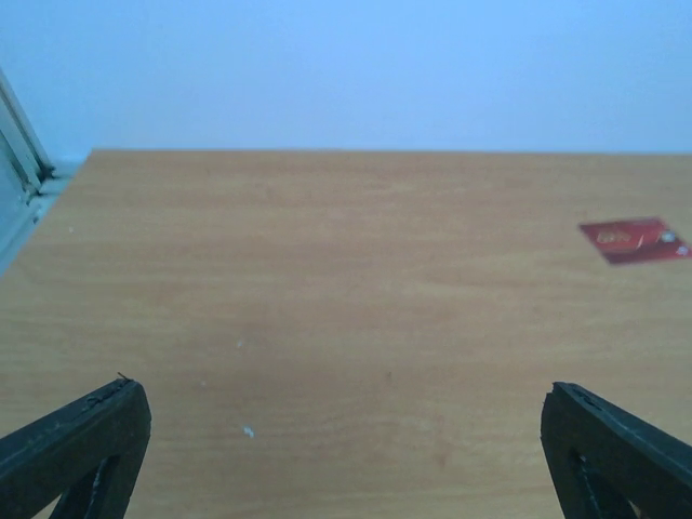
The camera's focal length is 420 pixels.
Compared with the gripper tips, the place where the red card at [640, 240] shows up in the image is higher.
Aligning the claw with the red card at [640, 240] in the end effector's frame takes 26.1cm right and 7.8cm down.
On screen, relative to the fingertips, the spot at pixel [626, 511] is lower.
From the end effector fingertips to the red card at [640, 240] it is 38.7cm.
